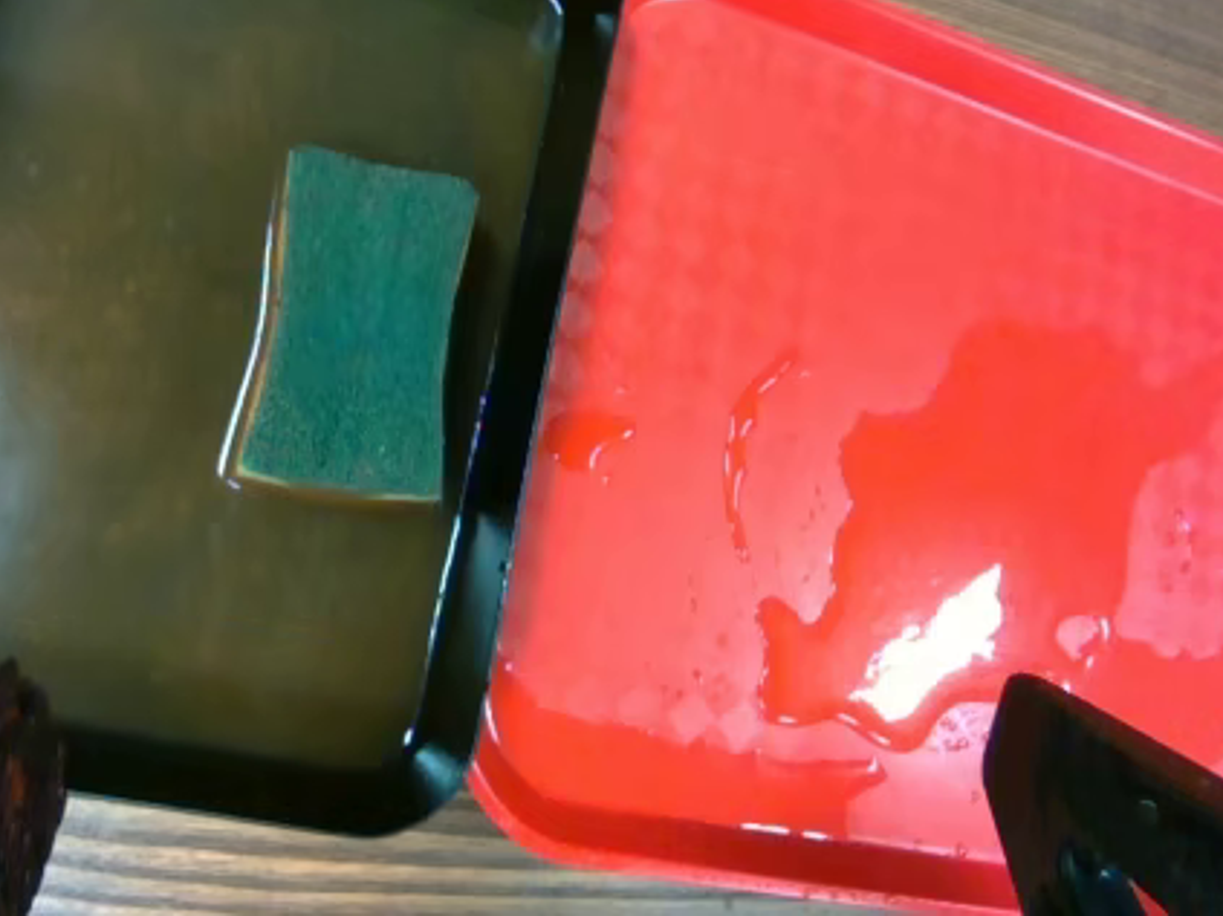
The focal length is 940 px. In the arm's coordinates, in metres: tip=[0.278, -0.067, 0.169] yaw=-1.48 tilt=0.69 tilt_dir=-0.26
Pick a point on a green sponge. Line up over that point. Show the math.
Green sponge: pixel (336, 426)
Going straight down, the gripper lands at: (349, 626)
Error right in the image ~ -0.008 m
Error up in the image ~ 0.053 m
Image right, in the arm's axes = (cos(yaw), sin(yaw)) = (cos(-1.48), sin(-1.48)) = (0.091, -0.996)
Image up, in the arm's axes = (-sin(yaw), cos(yaw)) = (0.996, 0.091)
Move = error right * image right + error up * image up = -0.008 * (0.091, -0.996) + 0.053 * (0.996, 0.091) = (0.052, 0.013) m
Target = tip + move = (0.278, -0.067) + (0.052, 0.013) = (0.330, -0.054) m
Length of the move = sqrt(0.052**2 + 0.013**2) = 0.054 m
Lined up already (within 0.02 m)? 0.054 >= 0.02, so no
